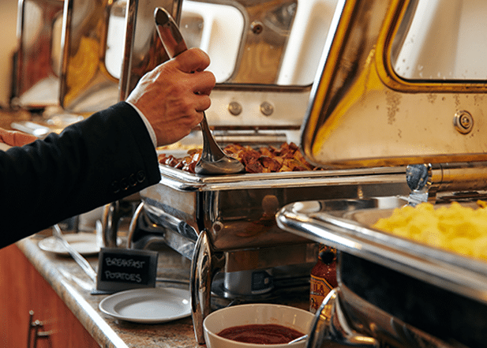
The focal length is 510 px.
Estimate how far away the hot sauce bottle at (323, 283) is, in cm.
90.8
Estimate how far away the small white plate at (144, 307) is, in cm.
120.6
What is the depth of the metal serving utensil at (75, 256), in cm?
162.3
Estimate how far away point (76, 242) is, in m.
1.801
